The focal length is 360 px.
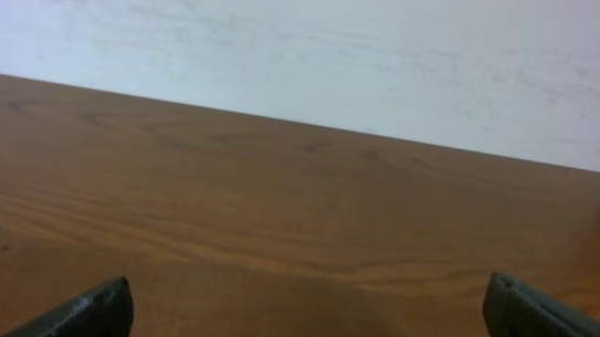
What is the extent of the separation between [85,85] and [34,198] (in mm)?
315

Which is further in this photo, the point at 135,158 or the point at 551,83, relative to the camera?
the point at 551,83

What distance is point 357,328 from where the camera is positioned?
0.923ft

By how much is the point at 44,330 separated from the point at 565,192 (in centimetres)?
64.0

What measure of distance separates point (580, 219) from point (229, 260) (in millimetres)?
461

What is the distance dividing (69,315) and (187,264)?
0.253 m

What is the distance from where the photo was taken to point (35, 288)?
27.2 centimetres

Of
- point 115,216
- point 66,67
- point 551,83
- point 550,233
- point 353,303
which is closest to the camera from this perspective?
point 353,303

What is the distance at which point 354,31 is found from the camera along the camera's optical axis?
1.713 feet

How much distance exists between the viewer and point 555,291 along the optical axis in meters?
0.345

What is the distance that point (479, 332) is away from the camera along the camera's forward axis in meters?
0.294

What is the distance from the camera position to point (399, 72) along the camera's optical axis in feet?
1.787

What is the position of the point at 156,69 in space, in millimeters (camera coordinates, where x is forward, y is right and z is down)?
(580, -231, -160)

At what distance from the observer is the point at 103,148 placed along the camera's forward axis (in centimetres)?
45.6

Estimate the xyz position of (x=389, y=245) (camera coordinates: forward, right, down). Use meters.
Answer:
(0.372, 0.093, 0.081)

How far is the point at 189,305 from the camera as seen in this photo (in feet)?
0.916

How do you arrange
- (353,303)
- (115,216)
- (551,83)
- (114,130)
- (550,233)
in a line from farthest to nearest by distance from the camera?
(551,83)
(114,130)
(550,233)
(115,216)
(353,303)

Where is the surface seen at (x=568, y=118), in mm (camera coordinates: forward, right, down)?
(568, 433, -80)

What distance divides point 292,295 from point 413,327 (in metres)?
0.103

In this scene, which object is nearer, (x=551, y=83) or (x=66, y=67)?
(x=551, y=83)

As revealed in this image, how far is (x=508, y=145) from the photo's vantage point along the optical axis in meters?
0.593

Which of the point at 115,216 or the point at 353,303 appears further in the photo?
the point at 115,216

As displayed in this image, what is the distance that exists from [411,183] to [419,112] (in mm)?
146
